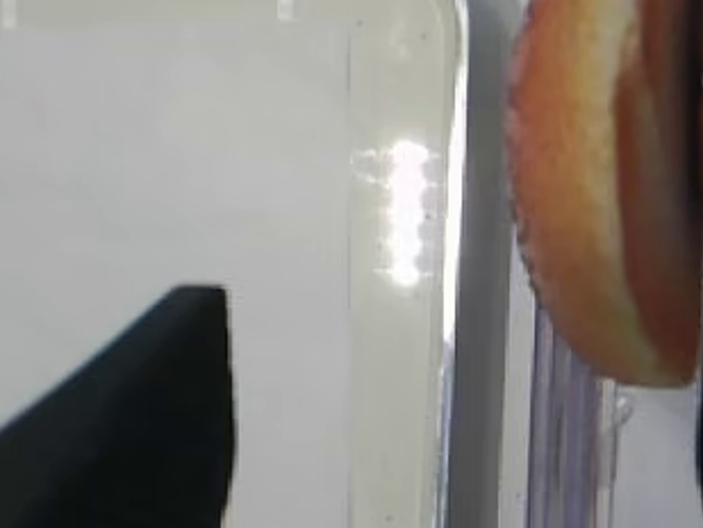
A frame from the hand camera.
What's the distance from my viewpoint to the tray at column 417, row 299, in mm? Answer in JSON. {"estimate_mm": 270}
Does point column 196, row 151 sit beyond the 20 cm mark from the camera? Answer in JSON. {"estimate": true}
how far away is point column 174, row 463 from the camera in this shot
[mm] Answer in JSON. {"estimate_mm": 106}
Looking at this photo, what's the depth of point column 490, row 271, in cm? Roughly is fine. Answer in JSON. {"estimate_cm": 27}
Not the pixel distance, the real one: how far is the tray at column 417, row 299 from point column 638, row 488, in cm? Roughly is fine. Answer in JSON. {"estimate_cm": 7}
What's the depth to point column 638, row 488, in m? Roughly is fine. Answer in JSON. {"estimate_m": 0.26}
